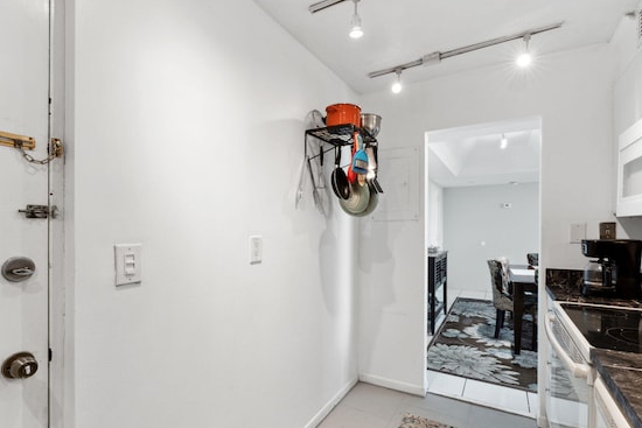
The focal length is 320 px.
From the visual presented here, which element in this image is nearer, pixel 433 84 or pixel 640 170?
pixel 640 170

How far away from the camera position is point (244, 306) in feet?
5.06

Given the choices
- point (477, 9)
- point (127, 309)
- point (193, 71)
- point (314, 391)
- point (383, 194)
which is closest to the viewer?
point (127, 309)

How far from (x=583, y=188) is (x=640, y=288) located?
65 cm

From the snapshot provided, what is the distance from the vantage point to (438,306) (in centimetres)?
458

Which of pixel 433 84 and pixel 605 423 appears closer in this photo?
pixel 605 423

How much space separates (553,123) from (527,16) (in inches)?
28.8

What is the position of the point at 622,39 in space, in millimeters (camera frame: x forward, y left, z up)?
(1803, -1725, 999)

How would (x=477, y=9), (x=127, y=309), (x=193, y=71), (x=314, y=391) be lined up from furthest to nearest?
(x=314, y=391), (x=477, y=9), (x=193, y=71), (x=127, y=309)

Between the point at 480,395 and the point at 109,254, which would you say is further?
the point at 480,395

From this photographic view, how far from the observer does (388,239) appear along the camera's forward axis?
2.63 meters

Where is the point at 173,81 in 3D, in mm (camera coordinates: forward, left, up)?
(1228, 558, 504)

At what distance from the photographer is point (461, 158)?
5.20 m

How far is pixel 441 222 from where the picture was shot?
21.6 ft

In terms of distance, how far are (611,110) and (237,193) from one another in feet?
7.50

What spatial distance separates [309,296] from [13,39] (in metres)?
1.72

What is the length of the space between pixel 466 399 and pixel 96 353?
2476mm

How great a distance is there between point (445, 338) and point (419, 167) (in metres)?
2.21

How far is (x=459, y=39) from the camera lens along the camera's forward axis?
1.93 m

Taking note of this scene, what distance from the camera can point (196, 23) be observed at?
1331 mm

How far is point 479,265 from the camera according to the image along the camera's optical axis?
6.33 meters

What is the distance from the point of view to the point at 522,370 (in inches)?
111

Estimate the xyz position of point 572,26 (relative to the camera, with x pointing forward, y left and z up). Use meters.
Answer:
(1.79, -1.43, 1.06)
